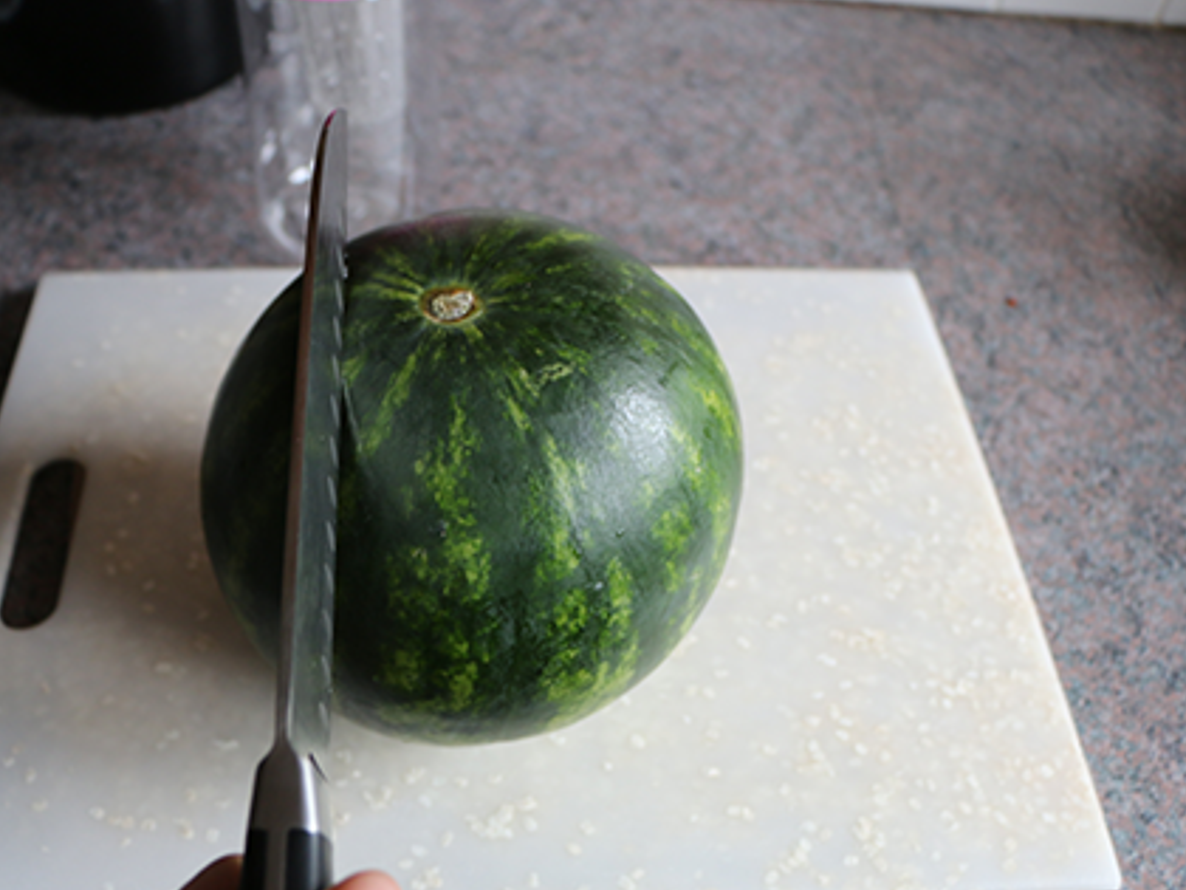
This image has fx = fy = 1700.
(1) From this photo, how wide is the watermelon seen at <489, 476>? Use cm. Tell me briefly.
Solution: 17.0 centimeters wide.
(2) closest to cam between the cutting board handle hole seen at <43, 543> and the watermelon seen at <489, 476>? Answer in a sentence.
Solution: That's the watermelon.
(3) Kindly provide the distance between the watermelon seen at <489, 476> and the cutting board handle hole seen at <43, 543>. Use cm. Answer in a sentence.
Solution: The distance is about 25.8 centimeters.
